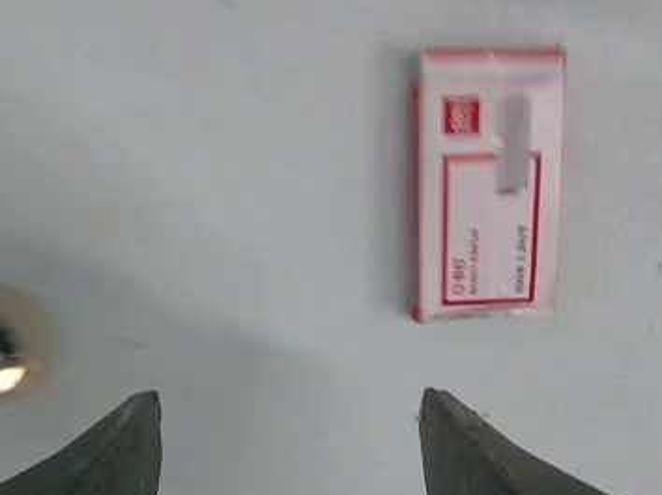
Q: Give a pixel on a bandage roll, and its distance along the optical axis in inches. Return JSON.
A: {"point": null, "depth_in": null}
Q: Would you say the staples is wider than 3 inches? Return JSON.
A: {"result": false}
